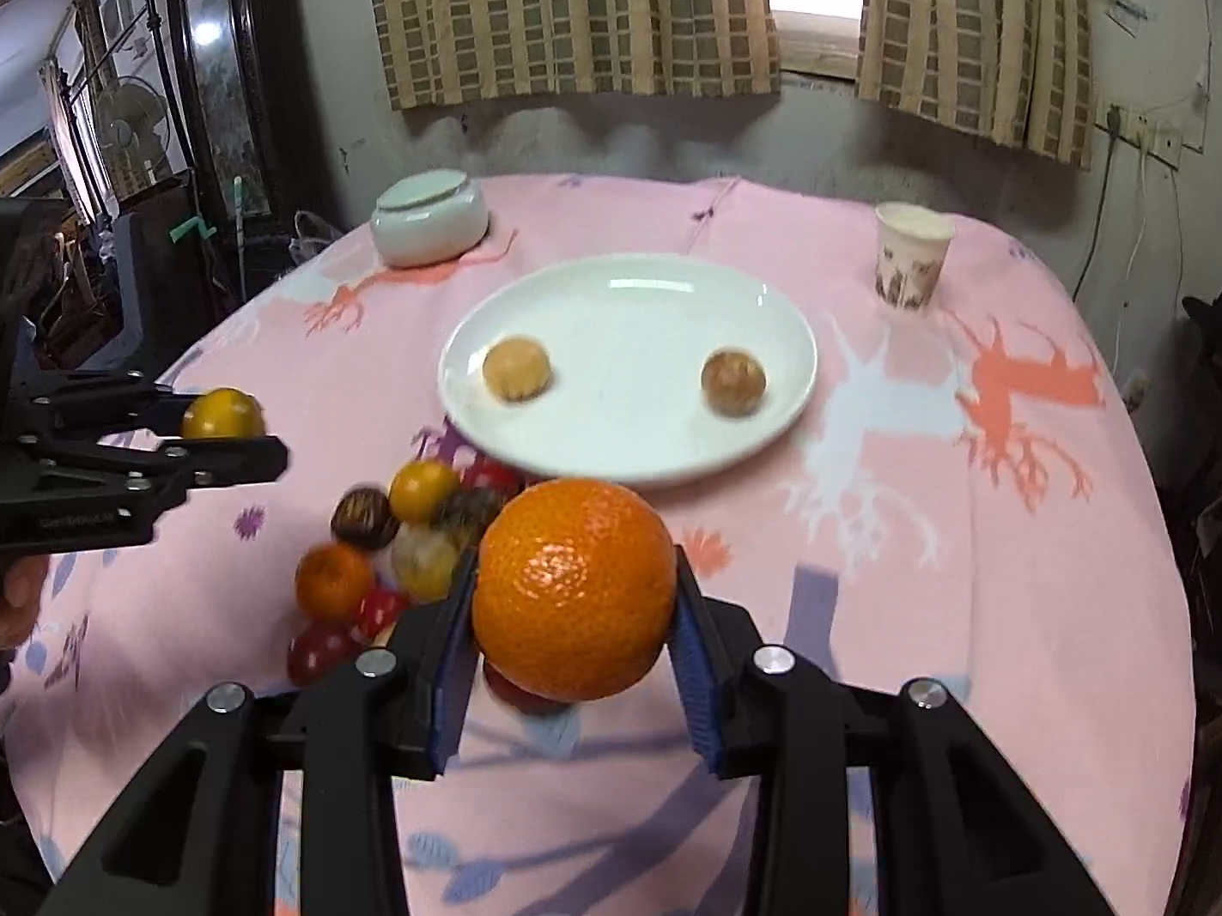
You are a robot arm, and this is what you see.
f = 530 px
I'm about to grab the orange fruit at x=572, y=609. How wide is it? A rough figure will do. Approx. 37 millimeters
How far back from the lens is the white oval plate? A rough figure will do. Approx. 406 millimeters
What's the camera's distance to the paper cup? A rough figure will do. Approx. 331 millimeters
